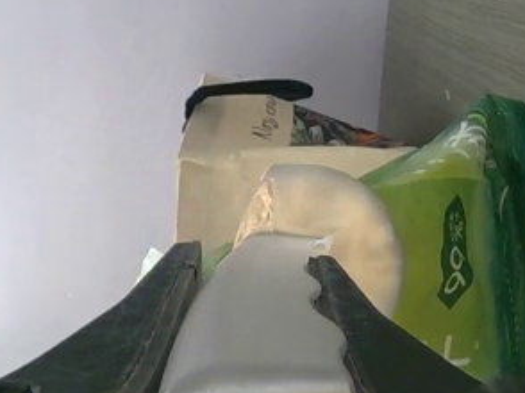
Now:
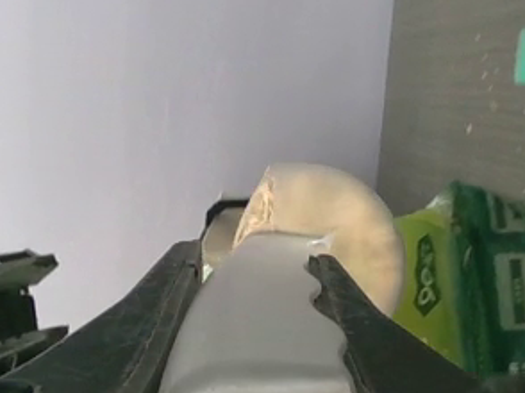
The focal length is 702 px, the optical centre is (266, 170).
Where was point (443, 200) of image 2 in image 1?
[474, 134]
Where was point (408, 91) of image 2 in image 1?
out of view
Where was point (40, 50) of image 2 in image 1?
out of view
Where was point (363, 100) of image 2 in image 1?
out of view
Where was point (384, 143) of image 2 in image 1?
[395, 2]
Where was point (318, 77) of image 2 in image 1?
out of view
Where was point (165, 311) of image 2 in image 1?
on the gripper
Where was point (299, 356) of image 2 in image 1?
on the gripper
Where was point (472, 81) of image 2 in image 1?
out of view
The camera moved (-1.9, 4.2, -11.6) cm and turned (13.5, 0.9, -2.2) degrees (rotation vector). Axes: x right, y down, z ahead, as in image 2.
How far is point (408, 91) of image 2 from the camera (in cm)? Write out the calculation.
In image 1: out of view, so can't triangulate
Estimated depth ≈ 87.3 cm
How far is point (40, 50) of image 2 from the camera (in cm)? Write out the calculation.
In image 1: out of view, so can't triangulate
Estimated depth ≈ 95.4 cm
